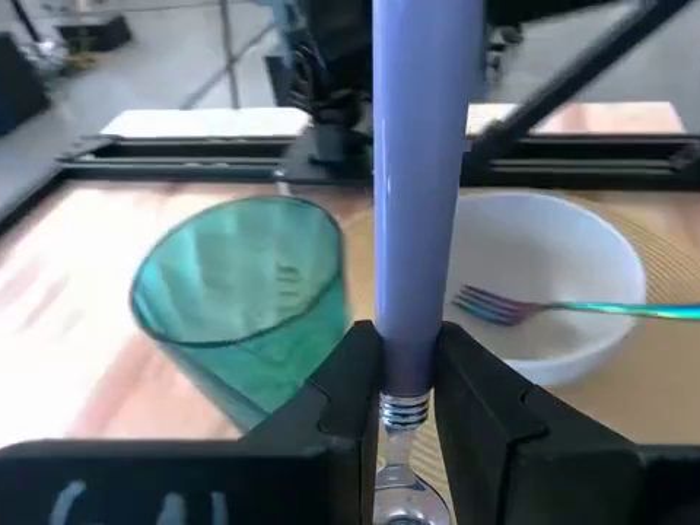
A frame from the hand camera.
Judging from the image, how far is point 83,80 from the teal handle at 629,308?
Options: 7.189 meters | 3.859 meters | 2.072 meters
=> 3.859 meters
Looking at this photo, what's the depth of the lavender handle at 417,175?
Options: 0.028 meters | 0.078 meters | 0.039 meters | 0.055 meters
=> 0.078 meters
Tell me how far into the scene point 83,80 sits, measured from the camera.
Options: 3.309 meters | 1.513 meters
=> 3.309 meters
